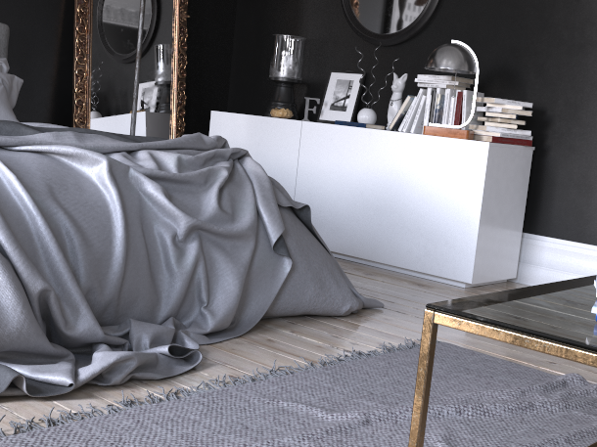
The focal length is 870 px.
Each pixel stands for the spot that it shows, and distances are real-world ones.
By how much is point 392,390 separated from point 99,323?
110 centimetres

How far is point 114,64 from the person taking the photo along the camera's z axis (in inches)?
251

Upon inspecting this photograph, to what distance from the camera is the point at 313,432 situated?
2510 millimetres

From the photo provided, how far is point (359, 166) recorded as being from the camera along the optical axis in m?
5.61

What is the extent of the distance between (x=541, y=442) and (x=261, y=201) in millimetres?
1719

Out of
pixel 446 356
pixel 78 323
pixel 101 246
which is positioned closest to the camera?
pixel 78 323

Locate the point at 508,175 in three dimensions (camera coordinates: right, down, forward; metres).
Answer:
(1.27, -0.29, 5.19)

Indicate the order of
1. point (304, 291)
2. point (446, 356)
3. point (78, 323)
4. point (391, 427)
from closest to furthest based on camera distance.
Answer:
point (391, 427) < point (78, 323) < point (446, 356) < point (304, 291)

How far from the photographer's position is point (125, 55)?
21.1ft

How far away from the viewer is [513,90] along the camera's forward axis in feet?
18.3

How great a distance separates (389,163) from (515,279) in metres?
1.12

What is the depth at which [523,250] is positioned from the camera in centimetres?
553

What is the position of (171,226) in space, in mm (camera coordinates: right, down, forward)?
(-502, 12, 3487)

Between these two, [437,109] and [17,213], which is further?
[437,109]

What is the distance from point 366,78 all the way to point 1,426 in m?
4.50

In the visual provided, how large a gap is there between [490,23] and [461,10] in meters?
0.26

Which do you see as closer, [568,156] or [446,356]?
[446,356]

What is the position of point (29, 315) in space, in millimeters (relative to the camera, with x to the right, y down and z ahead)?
(-850, 292, 2809)

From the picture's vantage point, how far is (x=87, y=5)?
20.2 feet

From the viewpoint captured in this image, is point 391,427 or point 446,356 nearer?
point 391,427

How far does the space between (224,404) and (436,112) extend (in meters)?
3.28

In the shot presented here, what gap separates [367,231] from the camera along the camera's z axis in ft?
18.3

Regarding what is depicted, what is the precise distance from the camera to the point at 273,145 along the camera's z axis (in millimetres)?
6125
